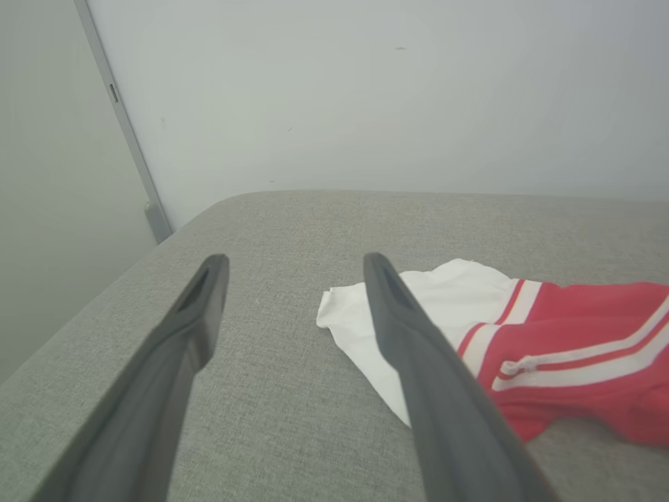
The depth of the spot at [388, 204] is 42.9 cm.
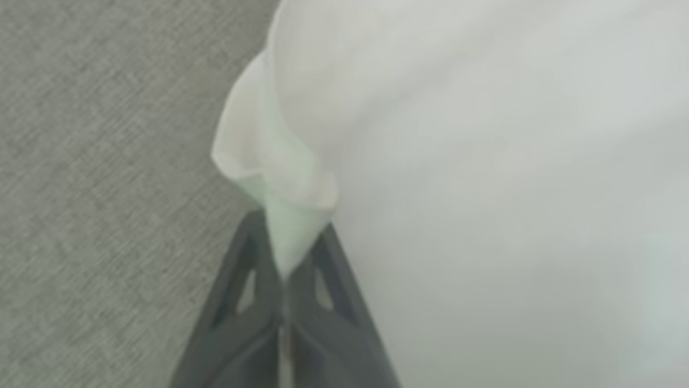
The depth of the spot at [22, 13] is 17.8 cm.
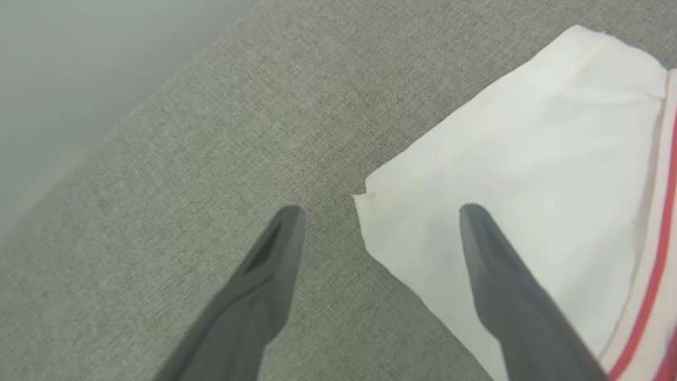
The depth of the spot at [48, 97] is 35.0 cm.
